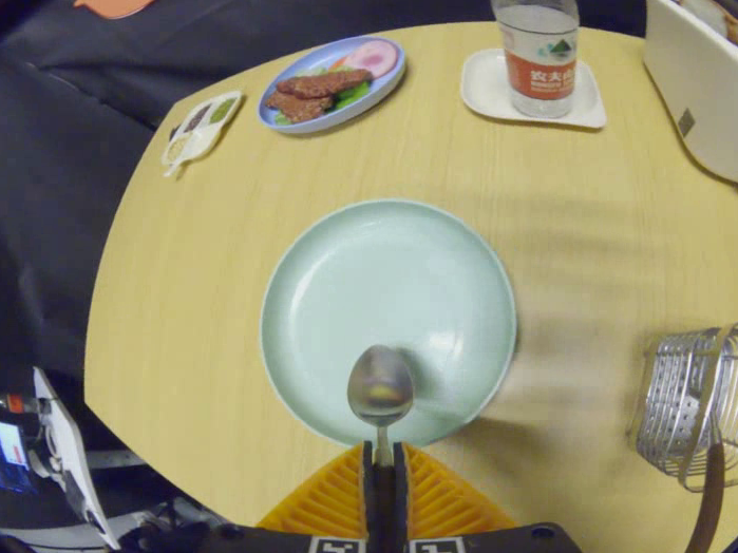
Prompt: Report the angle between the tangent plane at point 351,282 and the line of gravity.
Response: 87°.

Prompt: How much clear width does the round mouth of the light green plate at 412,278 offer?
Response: 8 in.

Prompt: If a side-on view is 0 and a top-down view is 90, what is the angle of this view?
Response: 63°.

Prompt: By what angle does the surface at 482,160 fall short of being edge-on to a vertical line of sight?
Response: 90°.

